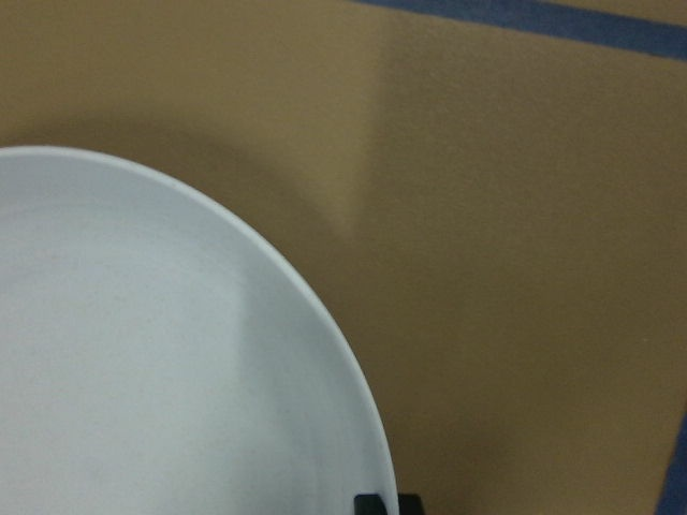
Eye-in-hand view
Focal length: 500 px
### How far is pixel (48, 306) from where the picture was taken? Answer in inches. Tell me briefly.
From the viewpoint of this photo, pixel (48, 306) is 6.8 in away.

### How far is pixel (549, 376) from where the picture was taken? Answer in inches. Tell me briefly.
From the viewpoint of this photo, pixel (549, 376) is 6.5 in away.

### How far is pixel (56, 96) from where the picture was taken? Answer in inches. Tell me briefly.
From the viewpoint of this photo, pixel (56, 96) is 7.0 in away.

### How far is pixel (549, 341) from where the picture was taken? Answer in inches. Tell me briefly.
From the viewpoint of this photo, pixel (549, 341) is 6.5 in away.

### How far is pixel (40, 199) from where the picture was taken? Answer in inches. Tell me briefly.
From the viewpoint of this photo, pixel (40, 199) is 6.2 in away.

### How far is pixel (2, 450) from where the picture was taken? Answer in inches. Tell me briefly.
From the viewpoint of this photo, pixel (2, 450) is 7.0 in away.

